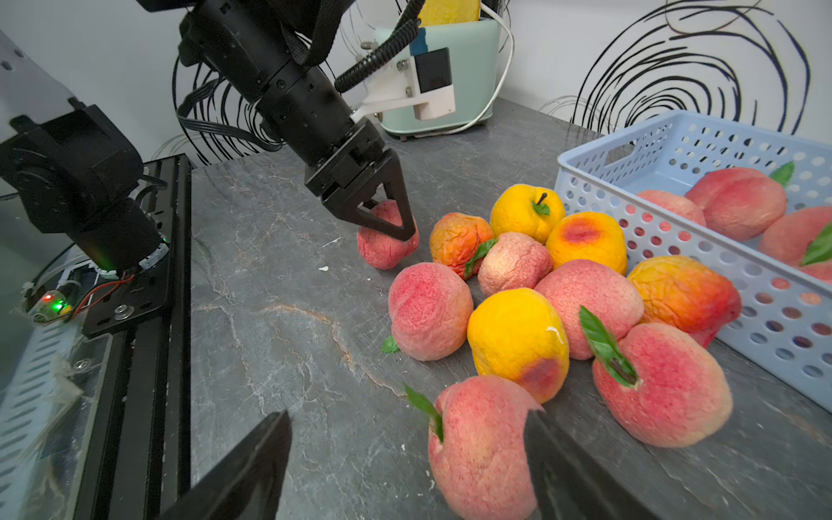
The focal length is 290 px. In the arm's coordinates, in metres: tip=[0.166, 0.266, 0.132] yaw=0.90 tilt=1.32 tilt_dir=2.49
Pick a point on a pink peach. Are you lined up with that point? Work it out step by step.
Pink peach: at (429, 298)
Spot straight below the gripper: (422, 515)
Gap right in the image ≈ 0.010 m
Gap up in the image ≈ 0.099 m
Image right, in the arm's axes = (cos(yaw), sin(yaw)) = (cos(0.90), sin(0.90)) = (0.622, 0.783)
Image up, in the arm's axes = (-sin(yaw), cos(yaw)) = (-0.783, 0.622)
Move = gap right × image right + gap up × image up = 0.010 × (0.622, 0.783) + 0.099 × (-0.783, 0.622) = (-0.071, 0.069) m
Goal = tip + move = (0.166, 0.266) + (-0.071, 0.069) = (0.095, 0.335) m
Distance to move = √((-0.071)² + 0.069²) = 0.099 m
Lined up (within 0.02 m)? 0.099 ≥ 0.02, so no
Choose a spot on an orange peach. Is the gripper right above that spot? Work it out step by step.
Orange peach: at (691, 298)
Spot straight below the gripper: (422, 515)
Gap right in the image ≈ 0.193 m
Gap up in the image ≈ 0.100 m
Image right, in the arm's axes = (cos(yaw), sin(yaw)) = (cos(0.90), sin(0.90)) = (0.622, 0.783)
Image up, in the arm's axes = (-sin(yaw), cos(yaw)) = (-0.783, 0.622)
Move = gap right × image right + gap up × image up = 0.193 × (0.622, 0.783) + 0.100 × (-0.783, 0.622) = (0.042, 0.213) m
Goal = tip + move = (0.166, 0.266) + (0.042, 0.213) = (0.208, 0.479) m
Distance to move = √(0.042² + 0.213²) = 0.217 m
Lined up (within 0.02 m)? 0.217 ≥ 0.02, so no
